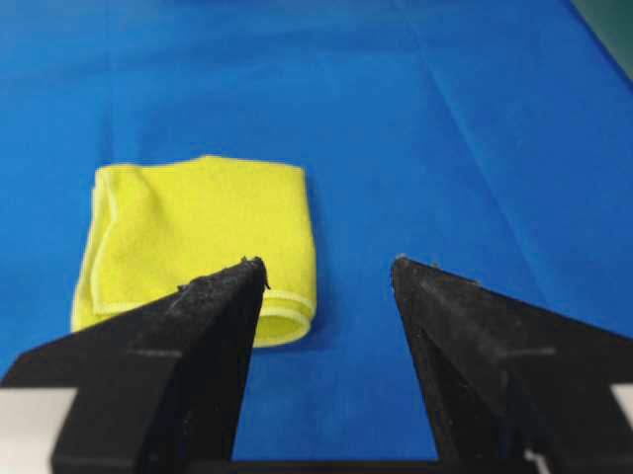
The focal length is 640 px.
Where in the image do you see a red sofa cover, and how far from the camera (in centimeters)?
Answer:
no red sofa cover in view
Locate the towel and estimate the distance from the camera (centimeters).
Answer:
<197, 237>, 42.7 cm
